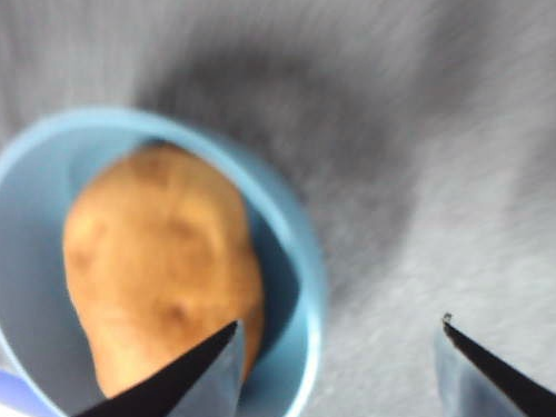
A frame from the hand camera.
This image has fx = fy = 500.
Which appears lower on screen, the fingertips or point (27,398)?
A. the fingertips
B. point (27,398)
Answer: B. point (27,398)
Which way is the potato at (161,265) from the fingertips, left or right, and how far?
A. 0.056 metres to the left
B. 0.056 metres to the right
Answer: A. 0.056 metres to the left
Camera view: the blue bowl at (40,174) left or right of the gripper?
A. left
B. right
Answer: A. left
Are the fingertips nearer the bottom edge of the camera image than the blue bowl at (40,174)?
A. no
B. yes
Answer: B. yes
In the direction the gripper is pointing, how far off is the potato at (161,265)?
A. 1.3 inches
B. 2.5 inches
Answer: A. 1.3 inches
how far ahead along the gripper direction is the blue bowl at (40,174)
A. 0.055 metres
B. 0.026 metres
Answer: A. 0.055 metres
